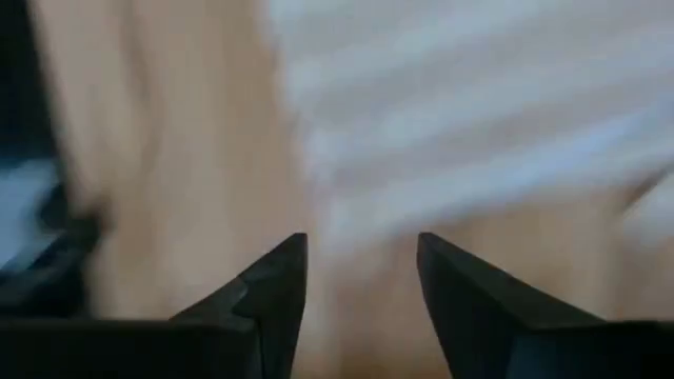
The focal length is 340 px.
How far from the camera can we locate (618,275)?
0.152m

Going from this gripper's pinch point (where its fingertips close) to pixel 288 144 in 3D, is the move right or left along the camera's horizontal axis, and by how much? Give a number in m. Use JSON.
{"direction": "left", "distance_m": 0.034}

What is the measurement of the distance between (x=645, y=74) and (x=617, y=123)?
0.77 inches

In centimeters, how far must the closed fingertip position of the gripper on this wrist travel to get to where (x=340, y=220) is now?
6.5

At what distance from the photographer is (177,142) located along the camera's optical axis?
0.181 metres

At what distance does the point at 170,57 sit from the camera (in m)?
0.170

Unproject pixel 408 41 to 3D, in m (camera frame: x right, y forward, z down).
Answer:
(0.031, 0.146, -0.063)

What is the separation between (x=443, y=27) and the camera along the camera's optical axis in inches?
5.57

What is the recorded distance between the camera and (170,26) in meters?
0.166

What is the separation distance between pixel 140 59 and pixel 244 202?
9.0 centimetres

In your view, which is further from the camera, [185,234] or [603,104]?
[185,234]

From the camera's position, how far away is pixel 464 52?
142 millimetres

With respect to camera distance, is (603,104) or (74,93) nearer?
(603,104)

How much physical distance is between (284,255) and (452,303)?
44mm

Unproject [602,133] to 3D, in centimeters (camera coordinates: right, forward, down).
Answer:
(10.9, 13.9, -2.3)

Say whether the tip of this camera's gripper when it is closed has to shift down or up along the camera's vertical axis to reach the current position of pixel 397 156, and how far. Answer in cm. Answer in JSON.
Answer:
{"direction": "up", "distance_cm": 3.4}

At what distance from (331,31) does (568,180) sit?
4.79 inches

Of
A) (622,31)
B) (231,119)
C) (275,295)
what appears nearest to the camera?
(275,295)

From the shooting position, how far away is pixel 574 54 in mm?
134

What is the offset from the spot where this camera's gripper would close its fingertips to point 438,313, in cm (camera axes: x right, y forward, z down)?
(1.8, -1.4, 1.6)

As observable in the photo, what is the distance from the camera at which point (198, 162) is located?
0.595ft

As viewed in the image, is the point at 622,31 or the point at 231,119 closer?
the point at 622,31

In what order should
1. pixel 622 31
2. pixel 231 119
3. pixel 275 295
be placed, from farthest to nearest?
1. pixel 231 119
2. pixel 622 31
3. pixel 275 295

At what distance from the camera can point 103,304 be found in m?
0.223

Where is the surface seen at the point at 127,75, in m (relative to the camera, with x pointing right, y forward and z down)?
(-0.109, 0.177, -0.059)

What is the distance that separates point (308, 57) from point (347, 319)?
0.136 meters

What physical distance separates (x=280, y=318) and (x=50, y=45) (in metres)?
0.210
